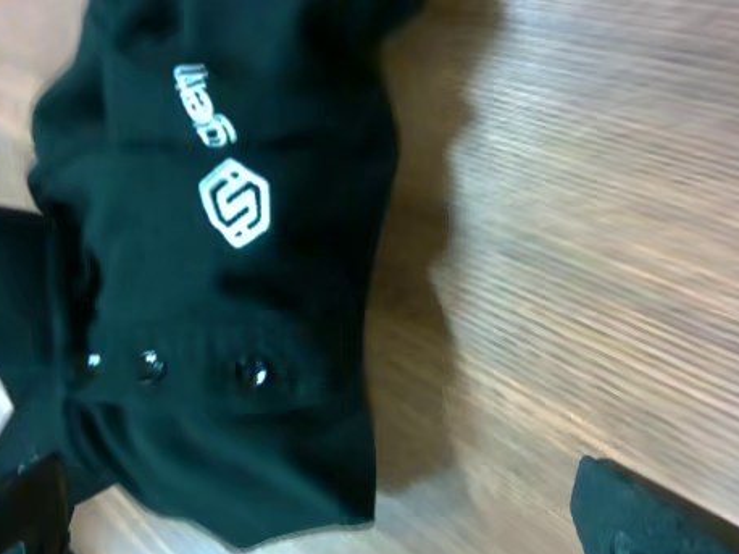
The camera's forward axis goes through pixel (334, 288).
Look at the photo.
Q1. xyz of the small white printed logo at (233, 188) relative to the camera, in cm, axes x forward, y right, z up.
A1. [14.9, -2.9, 2.9]

